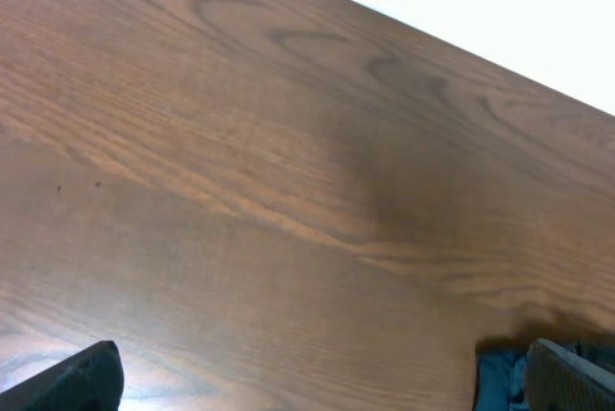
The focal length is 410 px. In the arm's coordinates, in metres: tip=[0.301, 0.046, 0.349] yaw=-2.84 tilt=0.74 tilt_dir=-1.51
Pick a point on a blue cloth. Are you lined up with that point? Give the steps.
Blue cloth: at (512, 396)
Going straight down, the gripper lands at: (250, 351)
Gap right in the picture ≈ 0.283 m
Gap up in the picture ≈ -0.047 m
Picture right, in the arm's axes = (cos(yaw), sin(yaw)) = (cos(-2.84), sin(-2.84)) = (-0.955, -0.297)
Picture up, in the arm's axes = (-sin(yaw), cos(yaw)) = (0.297, -0.955)
Move = gap right × picture right + gap up × picture up = 0.283 × (-0.955, -0.297) + (-0.047) × (0.297, -0.955) = (-0.284, -0.039) m
Goal = tip + move = (0.301, 0.046) + (-0.284, -0.039) = (0.017, 0.007) m
Length of the move = √((-0.284)² + (-0.039)²) = 0.287 m
Lined up (within 0.02 m)? 0.287 ≥ 0.02, so no
